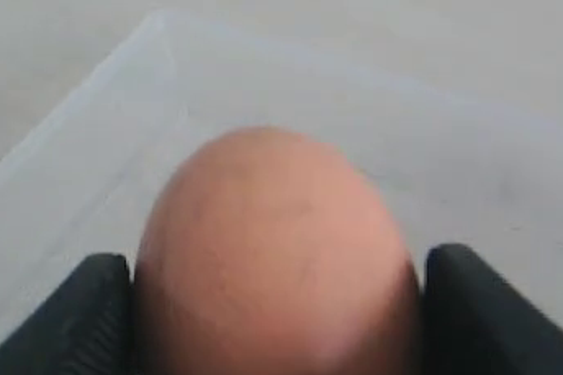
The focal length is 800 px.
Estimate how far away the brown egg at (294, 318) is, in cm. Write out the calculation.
Physical size ≈ 3.8 cm
Endpoints: (138, 322), (418, 315)
Apparent size = √((418 - 138)² + (322 - 315)²) = 280 px
Depth = focal length × physical size / apparent size = 800 × 3.8 / 280 = 10.9 cm
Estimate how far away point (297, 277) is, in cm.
10.1
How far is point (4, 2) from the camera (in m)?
0.488
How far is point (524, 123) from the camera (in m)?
0.298
